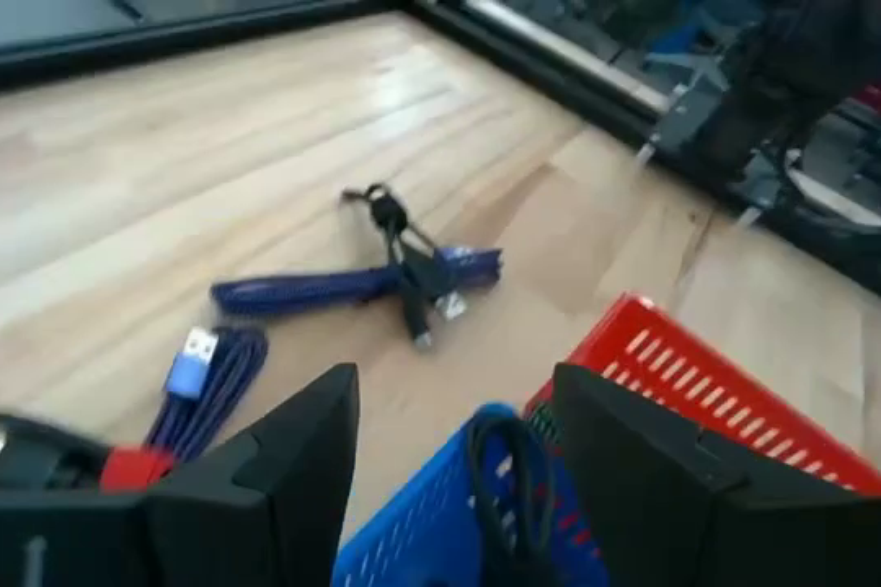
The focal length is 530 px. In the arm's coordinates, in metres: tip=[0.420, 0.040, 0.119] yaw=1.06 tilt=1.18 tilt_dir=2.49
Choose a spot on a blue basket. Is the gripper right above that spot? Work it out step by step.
Blue basket: pixel (413, 548)
Spot straight below the gripper: (376, 520)
Error right in the image ~ 0.026 m
Error up in the image ~ 0.012 m, ignoring height (the point only appears below the landing spot because of the viewpoint)
Image right, in the arm's axes = (cos(yaw), sin(yaw)) = (cos(1.06), sin(1.06)) = (0.489, 0.872)
Image up, in the arm's axes = (-sin(yaw), cos(yaw)) = (-0.872, 0.489)
Move = error right * image right + error up * image up = 0.026 * (0.489, 0.872) + 0.012 * (-0.872, 0.489) = (0.002, 0.029) m
Goal = tip + move = (0.420, 0.040) + (0.002, 0.029) = (0.422, 0.069) m
Distance to move = sqrt(0.002**2 + 0.029**2) = 0.029 m
Lined up (within 0.02 m)? 0.029 >= 0.02, so no
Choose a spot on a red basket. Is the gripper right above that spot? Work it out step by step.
Red basket: pixel (638, 349)
Spot straight below the gripper: (376, 520)
Error right in the image ~ 0.132 m
Error up in the image ~ 0.107 m
Image right, in the arm's axes = (cos(yaw), sin(yaw)) = (cos(1.06), sin(1.06)) = (0.489, 0.872)
Image up, in the arm's axes = (-sin(yaw), cos(yaw)) = (-0.872, 0.489)
Move = error right * image right + error up * image up = 0.132 * (0.489, 0.872) + 0.107 * (-0.872, 0.489) = (-0.029, 0.167) m
Goal = tip + move = (0.420, 0.040) + (-0.029, 0.167) = (0.391, 0.207) m
Distance to move = sqrt((-0.029)**2 + 0.167**2) = 0.169 m
Lined up (within 0.02 m)? 0.169 >= 0.02, so no
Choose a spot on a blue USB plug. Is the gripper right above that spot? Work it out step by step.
Blue USB plug: pixel (185, 383)
Spot straight below the gripper: (376, 520)
Error right in the image ~ -0.071 m
Error up in the image ~ 0.061 m
Image right, in the arm's axes = (cos(yaw), sin(yaw)) = (cos(1.06), sin(1.06)) = (0.489, 0.872)
Image up, in the arm's axes = (-sin(yaw), cos(yaw)) = (-0.872, 0.489)
Move = error right * image right + error up * image up = -0.071 * (0.489, 0.872) + 0.061 * (-0.872, 0.489) = (-0.088, -0.032) m
Goal = tip + move = (0.420, 0.040) + (-0.088, -0.032) = (0.332, 0.008) m
Distance to move = sqrt((-0.088)**2 + (-0.032)**2) = 0.094 m
Lined up (within 0.02 m)? 0.094 >= 0.02, so no
